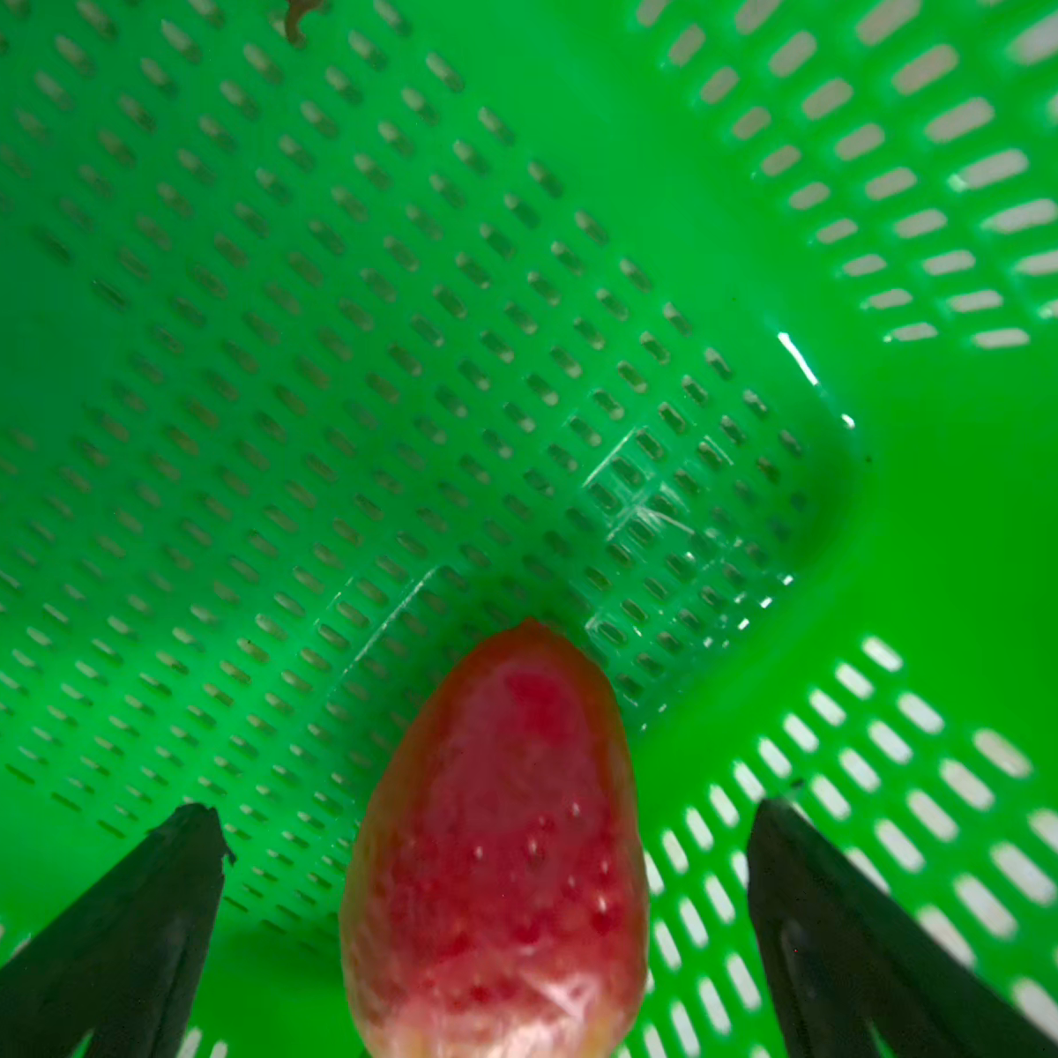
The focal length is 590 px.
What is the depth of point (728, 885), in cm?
13.4
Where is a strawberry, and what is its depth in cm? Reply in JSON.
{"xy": [502, 915], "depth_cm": 10.0}
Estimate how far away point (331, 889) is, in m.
0.150
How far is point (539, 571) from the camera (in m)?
0.129
